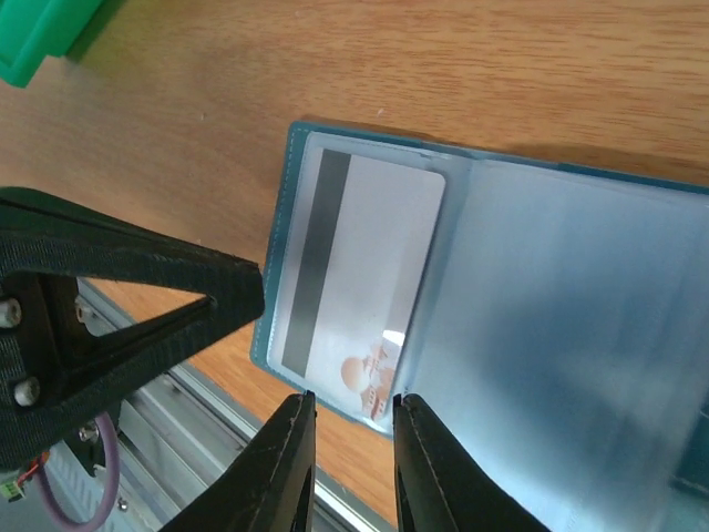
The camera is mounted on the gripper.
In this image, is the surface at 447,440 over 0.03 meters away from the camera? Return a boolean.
True
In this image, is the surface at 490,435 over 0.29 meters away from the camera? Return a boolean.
False
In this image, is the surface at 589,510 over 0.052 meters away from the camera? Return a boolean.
True
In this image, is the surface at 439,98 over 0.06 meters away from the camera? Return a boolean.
True
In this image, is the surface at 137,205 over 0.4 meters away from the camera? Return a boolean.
False
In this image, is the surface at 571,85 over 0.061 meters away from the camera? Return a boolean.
True
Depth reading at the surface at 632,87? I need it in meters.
0.109
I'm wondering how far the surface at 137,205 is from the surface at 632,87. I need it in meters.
0.245
